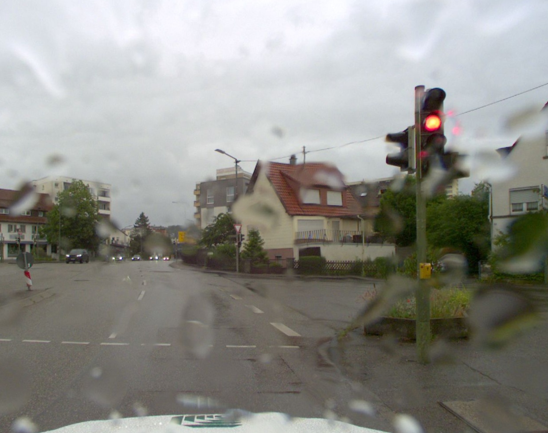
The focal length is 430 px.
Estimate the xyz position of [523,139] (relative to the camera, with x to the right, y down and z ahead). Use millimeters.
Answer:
(12729, -3848, 25754)

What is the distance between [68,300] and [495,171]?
23406mm

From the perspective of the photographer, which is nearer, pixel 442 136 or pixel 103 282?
pixel 442 136

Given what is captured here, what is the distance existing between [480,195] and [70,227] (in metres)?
57.9

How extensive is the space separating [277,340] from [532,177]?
74.3ft

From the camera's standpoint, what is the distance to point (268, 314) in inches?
415

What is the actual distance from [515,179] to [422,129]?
2265 centimetres

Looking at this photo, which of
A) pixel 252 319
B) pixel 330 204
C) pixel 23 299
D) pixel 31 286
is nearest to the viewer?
pixel 252 319

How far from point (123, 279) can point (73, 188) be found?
185 ft

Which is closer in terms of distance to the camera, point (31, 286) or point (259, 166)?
point (31, 286)

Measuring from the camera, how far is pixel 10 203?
6971 centimetres

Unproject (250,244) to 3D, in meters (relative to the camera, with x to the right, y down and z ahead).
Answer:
(-1.97, 2.12, 32.25)

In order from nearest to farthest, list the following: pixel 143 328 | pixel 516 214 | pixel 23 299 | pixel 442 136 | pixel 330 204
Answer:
pixel 442 136 → pixel 143 328 → pixel 23 299 → pixel 516 214 → pixel 330 204

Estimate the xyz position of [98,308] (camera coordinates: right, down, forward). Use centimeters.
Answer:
(-470, 240, 1070)

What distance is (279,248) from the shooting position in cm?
3449

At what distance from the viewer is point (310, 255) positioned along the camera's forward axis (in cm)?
2989

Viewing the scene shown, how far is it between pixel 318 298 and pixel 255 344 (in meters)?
7.15

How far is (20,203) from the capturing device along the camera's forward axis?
7130 cm

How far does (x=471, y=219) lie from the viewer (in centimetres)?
3031

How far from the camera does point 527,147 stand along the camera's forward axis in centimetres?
2565

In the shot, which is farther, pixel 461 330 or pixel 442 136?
pixel 461 330

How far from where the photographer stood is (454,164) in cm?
572

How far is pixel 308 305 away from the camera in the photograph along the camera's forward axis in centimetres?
1249
